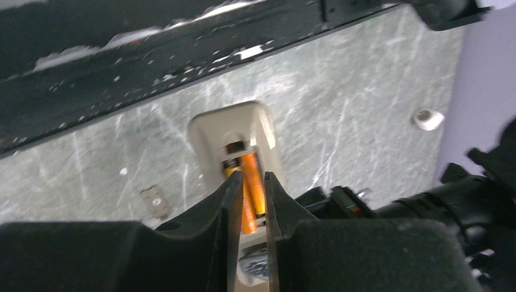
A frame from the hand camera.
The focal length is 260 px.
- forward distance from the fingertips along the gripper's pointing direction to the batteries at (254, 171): 8 millimeters
